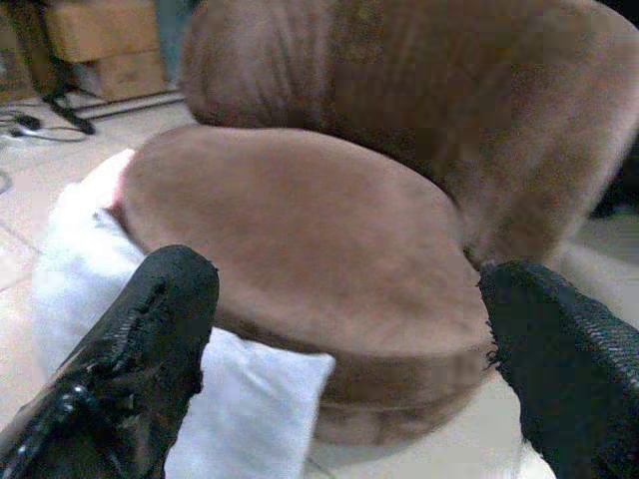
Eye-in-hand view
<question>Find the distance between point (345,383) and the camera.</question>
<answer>50.9cm</answer>
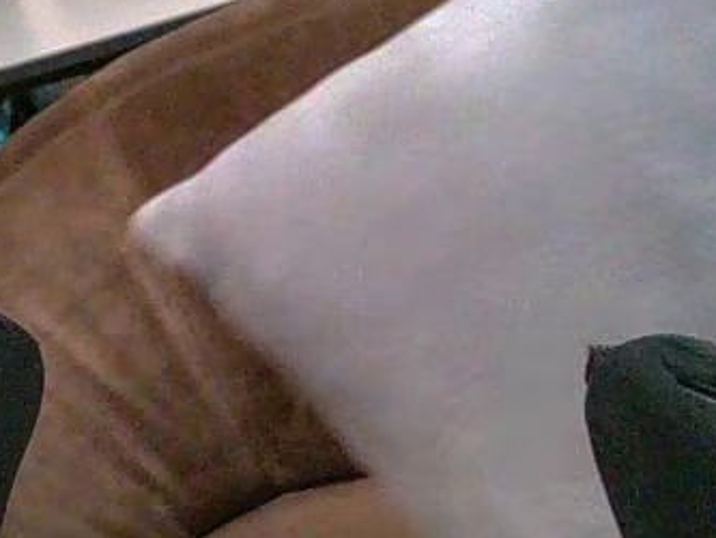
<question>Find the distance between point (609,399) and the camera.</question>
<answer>10.2cm</answer>
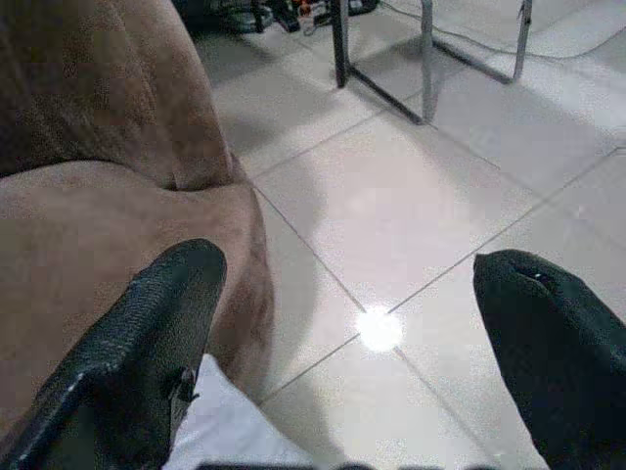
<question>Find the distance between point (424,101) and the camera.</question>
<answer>117.0cm</answer>
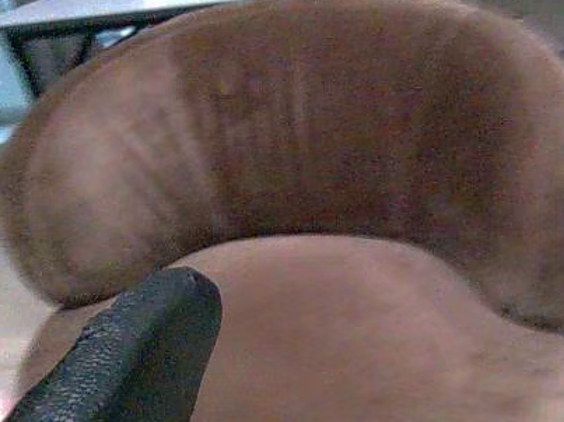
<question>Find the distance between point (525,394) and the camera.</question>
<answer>60.9cm</answer>
